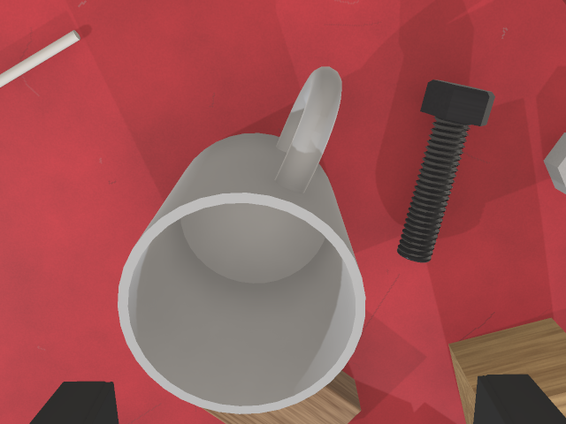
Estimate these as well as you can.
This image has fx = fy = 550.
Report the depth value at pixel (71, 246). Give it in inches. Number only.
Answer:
10.1
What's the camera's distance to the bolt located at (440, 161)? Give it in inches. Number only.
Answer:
9.0
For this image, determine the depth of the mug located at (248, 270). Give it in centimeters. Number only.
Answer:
25.7
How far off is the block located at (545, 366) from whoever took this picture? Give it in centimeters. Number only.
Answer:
24.0
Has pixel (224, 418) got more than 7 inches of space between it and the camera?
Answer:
yes
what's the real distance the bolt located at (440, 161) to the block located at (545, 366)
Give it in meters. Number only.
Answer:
0.103
